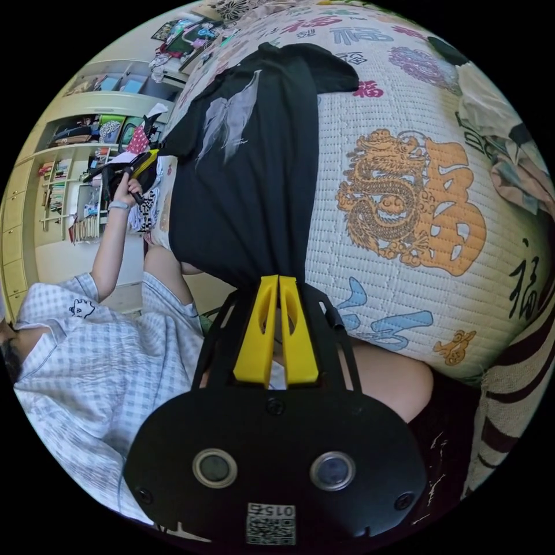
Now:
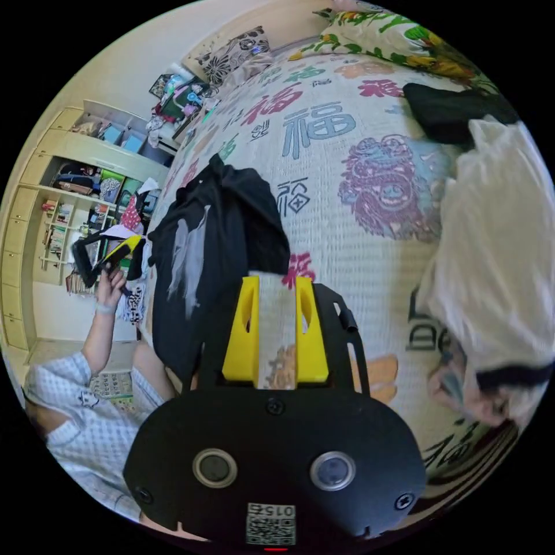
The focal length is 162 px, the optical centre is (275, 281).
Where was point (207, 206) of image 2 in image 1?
[258, 70]
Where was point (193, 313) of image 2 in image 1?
[238, 151]
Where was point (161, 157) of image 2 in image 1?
[165, 92]
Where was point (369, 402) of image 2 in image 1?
on the gripper
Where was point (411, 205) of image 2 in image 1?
moved
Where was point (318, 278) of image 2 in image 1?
[387, 92]
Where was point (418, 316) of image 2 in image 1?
out of view
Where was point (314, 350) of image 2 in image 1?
moved
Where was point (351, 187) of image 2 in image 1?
moved
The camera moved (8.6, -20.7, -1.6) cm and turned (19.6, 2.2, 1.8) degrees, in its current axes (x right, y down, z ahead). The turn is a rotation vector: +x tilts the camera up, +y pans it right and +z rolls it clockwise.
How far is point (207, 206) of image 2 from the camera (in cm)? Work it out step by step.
In image 1: (258, 70)
Lens distortion: too large to triangulate
Estimated depth ≈ 32.6 cm
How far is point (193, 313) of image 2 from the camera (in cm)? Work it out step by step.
In image 1: (238, 151)
Lens distortion: too large to triangulate
Estimated depth ≈ 32.2 cm
